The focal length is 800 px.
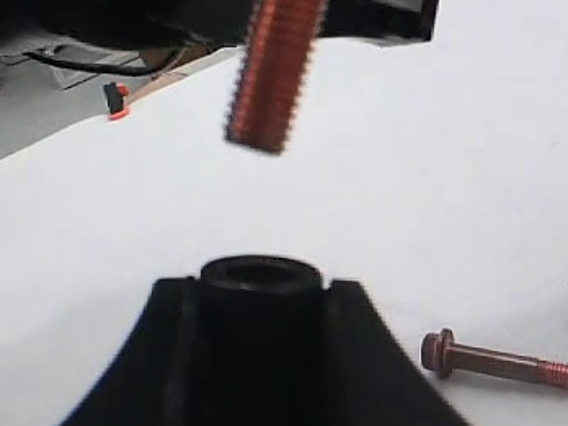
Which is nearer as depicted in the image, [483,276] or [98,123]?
[483,276]

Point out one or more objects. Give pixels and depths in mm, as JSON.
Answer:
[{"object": "black sleeve", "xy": [258, 395], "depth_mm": 107}]

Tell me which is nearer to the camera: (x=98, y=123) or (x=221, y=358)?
(x=221, y=358)

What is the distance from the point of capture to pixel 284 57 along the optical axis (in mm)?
101

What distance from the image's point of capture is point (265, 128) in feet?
0.335

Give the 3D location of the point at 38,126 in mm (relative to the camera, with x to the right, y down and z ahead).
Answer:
(-775, -271, 2486)

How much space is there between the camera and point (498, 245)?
387 mm

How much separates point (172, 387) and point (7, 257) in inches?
18.37

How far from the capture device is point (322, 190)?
1.551 ft

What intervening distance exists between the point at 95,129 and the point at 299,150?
0.212 m

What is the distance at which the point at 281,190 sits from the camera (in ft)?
1.596

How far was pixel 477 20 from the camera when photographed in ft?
1.939

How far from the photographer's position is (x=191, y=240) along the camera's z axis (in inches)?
18.52

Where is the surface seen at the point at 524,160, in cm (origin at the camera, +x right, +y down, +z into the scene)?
(12.9, -2.8, 43.5)

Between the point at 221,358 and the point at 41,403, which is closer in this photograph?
the point at 221,358

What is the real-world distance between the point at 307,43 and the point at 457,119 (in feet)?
1.313

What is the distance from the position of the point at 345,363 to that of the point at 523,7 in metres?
0.545

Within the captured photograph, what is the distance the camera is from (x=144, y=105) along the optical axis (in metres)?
0.656
